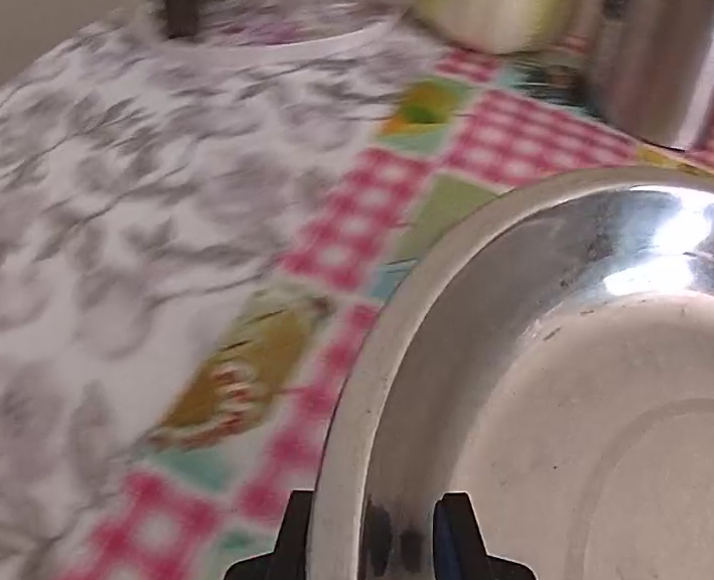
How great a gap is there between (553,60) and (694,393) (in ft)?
1.422

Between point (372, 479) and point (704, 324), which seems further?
point (704, 324)

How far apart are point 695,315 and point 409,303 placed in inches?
3.90

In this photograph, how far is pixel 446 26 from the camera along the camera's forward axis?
0.479 metres

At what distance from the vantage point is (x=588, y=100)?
460mm

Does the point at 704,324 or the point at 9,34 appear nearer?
the point at 704,324

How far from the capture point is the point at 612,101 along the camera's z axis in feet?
1.431

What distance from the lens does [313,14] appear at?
0.489 m

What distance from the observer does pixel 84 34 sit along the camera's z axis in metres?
0.519

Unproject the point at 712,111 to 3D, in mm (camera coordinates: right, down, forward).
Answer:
(275, -146, 414)

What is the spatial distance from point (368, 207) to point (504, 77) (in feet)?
0.683

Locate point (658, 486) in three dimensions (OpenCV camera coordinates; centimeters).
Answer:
(7.7, 4.9, 13.9)

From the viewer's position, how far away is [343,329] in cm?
30.0

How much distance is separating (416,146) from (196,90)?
175mm

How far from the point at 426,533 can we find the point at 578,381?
59 mm

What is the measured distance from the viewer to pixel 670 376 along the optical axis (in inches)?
6.15

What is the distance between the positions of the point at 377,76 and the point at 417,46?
6.9 centimetres

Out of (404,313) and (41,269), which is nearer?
(404,313)

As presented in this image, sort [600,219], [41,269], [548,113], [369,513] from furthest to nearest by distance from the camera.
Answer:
[548,113]
[41,269]
[600,219]
[369,513]

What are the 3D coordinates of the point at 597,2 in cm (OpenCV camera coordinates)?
(19.8, -24.6, 45.3)

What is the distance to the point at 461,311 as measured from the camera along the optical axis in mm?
135

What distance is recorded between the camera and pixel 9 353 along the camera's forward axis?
0.921ft

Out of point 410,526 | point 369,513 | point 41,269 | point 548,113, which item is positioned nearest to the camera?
point 369,513
